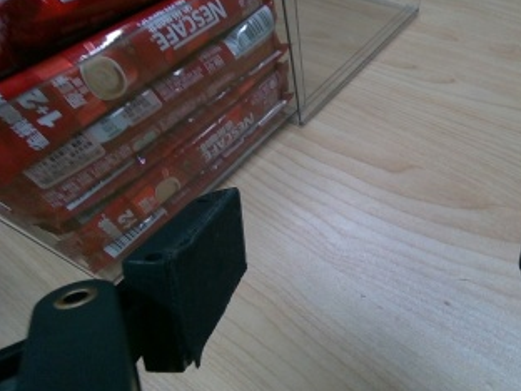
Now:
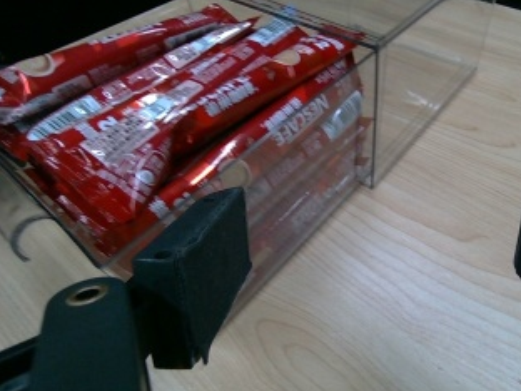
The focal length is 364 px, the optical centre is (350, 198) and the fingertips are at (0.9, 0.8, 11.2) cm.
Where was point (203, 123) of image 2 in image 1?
[51, 9]
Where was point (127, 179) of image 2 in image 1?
out of view
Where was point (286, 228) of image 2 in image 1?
[195, 158]
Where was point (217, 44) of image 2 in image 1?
out of view
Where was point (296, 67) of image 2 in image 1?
out of view
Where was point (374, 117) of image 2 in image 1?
[290, 39]
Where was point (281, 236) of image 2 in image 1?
[190, 167]
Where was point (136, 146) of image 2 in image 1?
out of view
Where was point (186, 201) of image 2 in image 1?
[37, 99]
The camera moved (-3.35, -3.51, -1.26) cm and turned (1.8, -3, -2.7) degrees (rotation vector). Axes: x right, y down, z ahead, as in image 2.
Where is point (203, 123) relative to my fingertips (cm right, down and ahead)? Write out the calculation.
Same point in image 1: (51, 9)
Lens distortion: small
Corrected for the turn = (51, 9) rotated by (-1.8, 3, 2.7) degrees = (94, 18)
Disparity in x = 94 - 203 = -109 px
Pixels from centre = 94 - 350 = -256 px
Depth = (focal length * move right - pixels from centre * move ahead) / disparity = (364 * (-3.35) - (-256) * (-1.26)) / (-109) = (-1219.4 - 322.56) / (-109) = -1541.96 / (-109) = 14.1 cm
Right of the camera = (x - centre x) * depth / focal length = (203 - 350) * 14.1 / 364 = -5.7 cm
Down from the camera = (y - centre y) * depth / focal length = (123 - 198) * 14.1 / 364 = -2.9 cm
Offset = (right, down, depth) - fingertips = (-5.7, -2.9, 14.1) - (0.9, 0.8, 11.2) = (-6.6, -3.7, 2.9) cm
Would the fingertips close on that exact spot? no
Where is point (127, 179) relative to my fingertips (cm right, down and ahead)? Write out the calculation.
Same point in image 1: out of view, so can't triangulate
Depth by eye ~ 12.5 cm
Right of the camera = (x - centre x) * depth / focal length = (127 - 350) * 12.5 / 364 = -7.7 cm
Down from the camera = (y - centre y) * depth / focal length = (179 - 198) * 12.5 / 364 = -0.7 cm
Offset = (right, down, depth) - fingertips = (-7.7, -0.7, 12.5) - (0.9, 0.8, 11.2) = (-8.6, -1.5, 1.3) cm
Would the fingertips close on that exact spot? no
